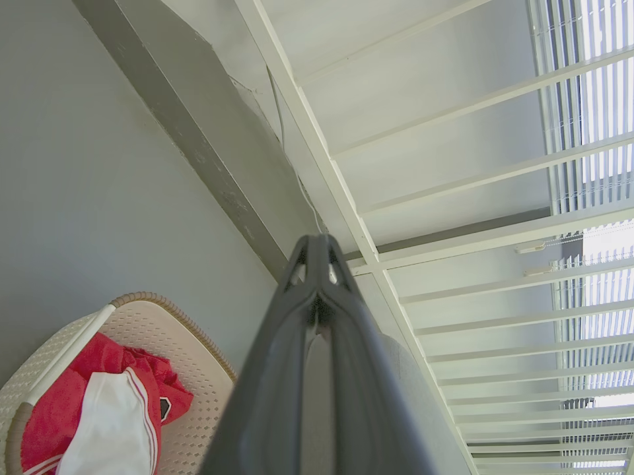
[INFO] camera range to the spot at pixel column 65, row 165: 45cm
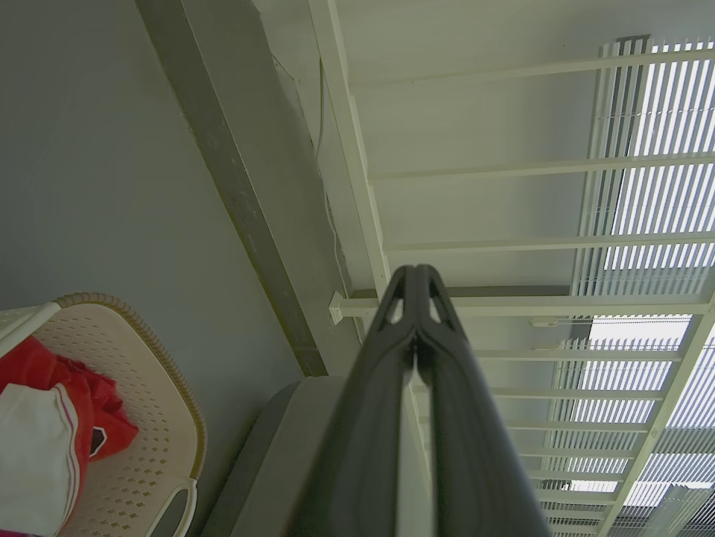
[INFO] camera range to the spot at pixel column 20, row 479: 35cm
